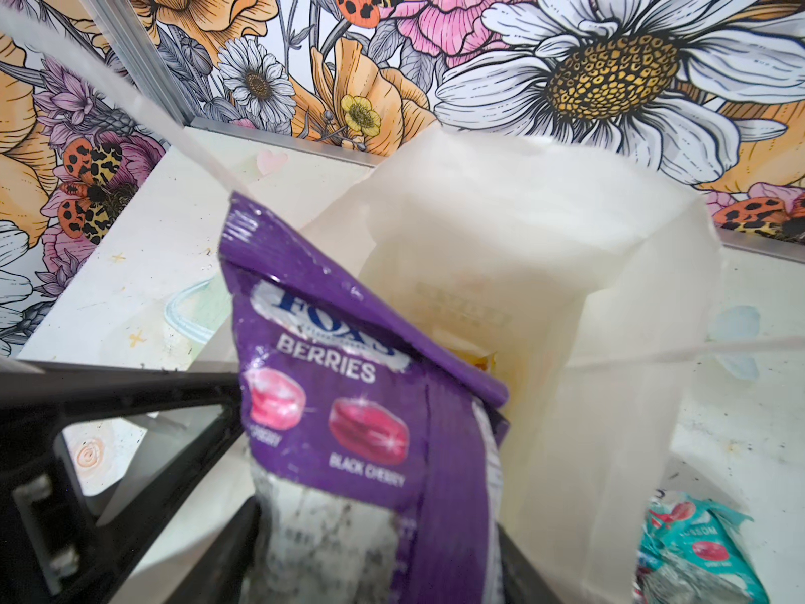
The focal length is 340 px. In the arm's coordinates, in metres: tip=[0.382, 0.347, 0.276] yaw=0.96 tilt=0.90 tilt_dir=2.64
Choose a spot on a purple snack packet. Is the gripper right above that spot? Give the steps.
Purple snack packet: pixel (335, 397)
Where the gripper would land: (356, 513)
Offset right in the image: about -0.001 m
Offset up in the image: about 0.025 m
Image right, in the arm's axes = (cos(yaw), sin(yaw)) = (cos(0.96), sin(0.96)) = (0.574, 0.819)
Image up, in the arm's axes = (-sin(yaw), cos(yaw)) = (-0.819, 0.574)
Move = offset right * image right + offset up * image up = -0.001 * (0.574, 0.819) + 0.025 * (-0.819, 0.574) = (-0.021, 0.014) m
Goal = tip + move = (0.382, 0.347) + (-0.021, 0.014) = (0.361, 0.361) m
Distance to move = sqrt((-0.021)^2 + 0.014^2) = 0.025 m
Lined up (within 0.02 m)? 0.025 >= 0.02, so no
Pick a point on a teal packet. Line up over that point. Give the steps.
Teal packet: pixel (692, 549)
Where the gripper would land: (356, 513)
Offset right in the image: about 0.220 m
Offset up in the image: about -0.035 m
Image right, in the arm's axes = (cos(yaw), sin(yaw)) = (cos(0.96), sin(0.96)) = (0.574, 0.819)
Image up, in the arm's axes = (-sin(yaw), cos(yaw)) = (-0.819, 0.574)
Move = offset right * image right + offset up * image up = 0.220 * (0.574, 0.819) + (-0.035) * (-0.819, 0.574) = (0.155, 0.160) m
Goal = tip + move = (0.382, 0.347) + (0.155, 0.160) = (0.537, 0.507) m
Distance to move = sqrt(0.155^2 + 0.160^2) = 0.223 m
Lined up before moving (within 0.02 m)? 0.223 >= 0.02, so no
